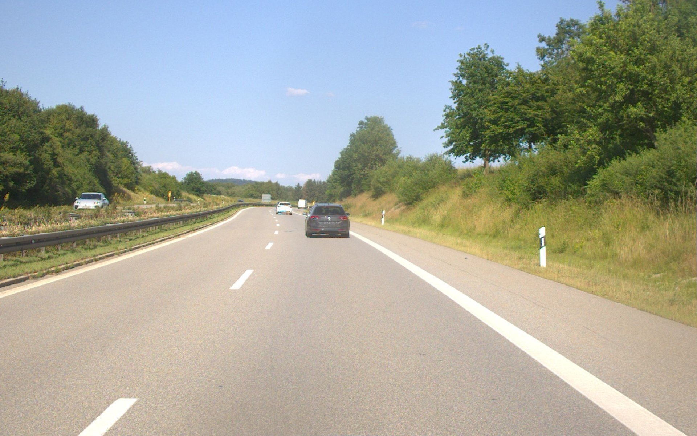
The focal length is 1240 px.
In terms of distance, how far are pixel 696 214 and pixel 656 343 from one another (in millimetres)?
21504

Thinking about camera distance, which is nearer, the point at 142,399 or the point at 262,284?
the point at 142,399

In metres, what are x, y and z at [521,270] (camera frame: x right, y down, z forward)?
(3.70, 1.20, 26.25)

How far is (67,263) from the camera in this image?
26.3 m

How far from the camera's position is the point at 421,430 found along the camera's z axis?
26.8 feet

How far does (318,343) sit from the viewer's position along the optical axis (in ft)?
43.3

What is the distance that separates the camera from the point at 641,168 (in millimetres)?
41932

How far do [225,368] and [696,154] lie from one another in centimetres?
2677

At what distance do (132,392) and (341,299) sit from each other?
923cm

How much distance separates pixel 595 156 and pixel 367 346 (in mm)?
34849

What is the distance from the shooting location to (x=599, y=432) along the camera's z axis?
26.7ft

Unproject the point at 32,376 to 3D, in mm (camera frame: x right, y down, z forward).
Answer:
(-2670, 1378, 10587)

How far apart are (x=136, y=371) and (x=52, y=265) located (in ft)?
48.8

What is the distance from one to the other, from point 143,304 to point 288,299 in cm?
222

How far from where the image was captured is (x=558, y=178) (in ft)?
179

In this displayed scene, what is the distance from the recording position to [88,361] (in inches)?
458

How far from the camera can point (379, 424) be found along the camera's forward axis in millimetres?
8382

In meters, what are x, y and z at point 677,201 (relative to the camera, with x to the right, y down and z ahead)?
(9.88, -0.36, 37.07)

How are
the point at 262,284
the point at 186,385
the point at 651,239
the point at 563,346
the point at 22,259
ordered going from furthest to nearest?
the point at 651,239 > the point at 22,259 > the point at 262,284 > the point at 563,346 > the point at 186,385

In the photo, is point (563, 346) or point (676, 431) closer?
point (676, 431)

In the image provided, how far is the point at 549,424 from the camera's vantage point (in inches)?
334

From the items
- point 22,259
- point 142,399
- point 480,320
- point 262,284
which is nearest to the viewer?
point 142,399

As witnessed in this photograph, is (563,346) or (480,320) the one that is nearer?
(563,346)
